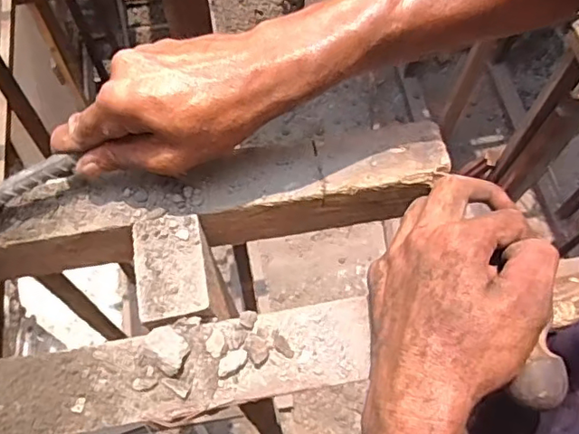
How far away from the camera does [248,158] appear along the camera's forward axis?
1.304 ft

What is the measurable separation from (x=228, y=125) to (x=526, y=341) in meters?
0.197

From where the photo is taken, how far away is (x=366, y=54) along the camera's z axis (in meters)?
0.330

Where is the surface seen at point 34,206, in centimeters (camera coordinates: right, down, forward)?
(-17.7, -0.7, 37.7)

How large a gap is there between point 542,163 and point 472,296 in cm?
250.2

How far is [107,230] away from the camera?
0.379m

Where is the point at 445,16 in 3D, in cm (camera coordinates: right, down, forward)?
(9.2, -11.9, 33.0)

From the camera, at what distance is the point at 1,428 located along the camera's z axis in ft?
1.053

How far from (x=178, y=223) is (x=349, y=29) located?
0.544ft

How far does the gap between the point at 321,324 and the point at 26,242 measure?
20.7 centimetres

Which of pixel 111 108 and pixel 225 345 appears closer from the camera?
pixel 111 108

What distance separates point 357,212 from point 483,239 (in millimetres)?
129

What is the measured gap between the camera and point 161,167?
342 millimetres

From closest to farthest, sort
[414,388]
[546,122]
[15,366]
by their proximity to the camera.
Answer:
1. [414,388]
2. [15,366]
3. [546,122]

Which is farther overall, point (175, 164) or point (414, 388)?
point (175, 164)

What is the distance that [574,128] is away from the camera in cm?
238.7

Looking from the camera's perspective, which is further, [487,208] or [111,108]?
[487,208]

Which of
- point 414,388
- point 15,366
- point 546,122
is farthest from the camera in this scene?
point 546,122

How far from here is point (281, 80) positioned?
32.1 cm

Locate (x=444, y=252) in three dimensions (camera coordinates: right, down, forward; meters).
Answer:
(0.082, 0.019, 0.304)

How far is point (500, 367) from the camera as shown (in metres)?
0.290

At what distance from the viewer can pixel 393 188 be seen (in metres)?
0.397

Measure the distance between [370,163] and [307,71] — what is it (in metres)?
0.102
